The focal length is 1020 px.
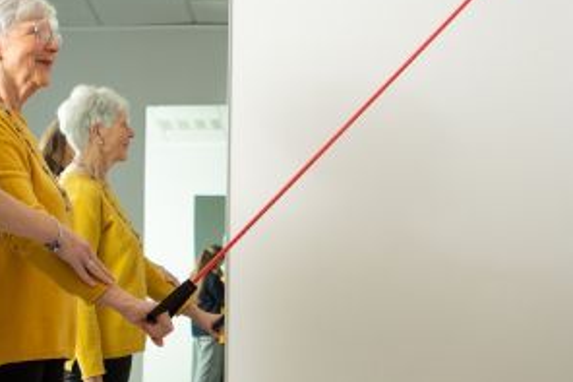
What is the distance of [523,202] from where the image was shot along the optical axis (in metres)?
2.55

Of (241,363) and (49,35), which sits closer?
(49,35)

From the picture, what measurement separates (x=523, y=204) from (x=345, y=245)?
18.0 inches

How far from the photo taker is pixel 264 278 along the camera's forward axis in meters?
2.52

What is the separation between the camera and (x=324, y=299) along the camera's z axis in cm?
251

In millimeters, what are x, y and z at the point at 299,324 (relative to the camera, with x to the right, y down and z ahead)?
(31, 331, 2506)

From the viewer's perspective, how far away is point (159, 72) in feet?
8.46

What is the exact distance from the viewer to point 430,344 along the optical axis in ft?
8.23

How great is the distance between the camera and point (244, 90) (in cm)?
257

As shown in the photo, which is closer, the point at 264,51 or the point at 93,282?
the point at 93,282

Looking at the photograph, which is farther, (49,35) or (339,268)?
(339,268)

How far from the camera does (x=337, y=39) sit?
2.59m

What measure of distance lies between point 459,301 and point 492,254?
0.47ft

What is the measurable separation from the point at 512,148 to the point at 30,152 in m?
1.23

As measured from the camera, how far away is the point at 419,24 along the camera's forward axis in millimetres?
2589

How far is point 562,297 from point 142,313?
111 cm

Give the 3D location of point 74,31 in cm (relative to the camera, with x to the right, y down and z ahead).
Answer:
(-54, -41, 261)

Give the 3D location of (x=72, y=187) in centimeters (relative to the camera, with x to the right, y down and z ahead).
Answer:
(-51, -1, 244)

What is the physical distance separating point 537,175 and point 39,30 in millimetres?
1269

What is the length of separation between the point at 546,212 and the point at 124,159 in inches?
41.8

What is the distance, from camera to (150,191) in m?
2.53
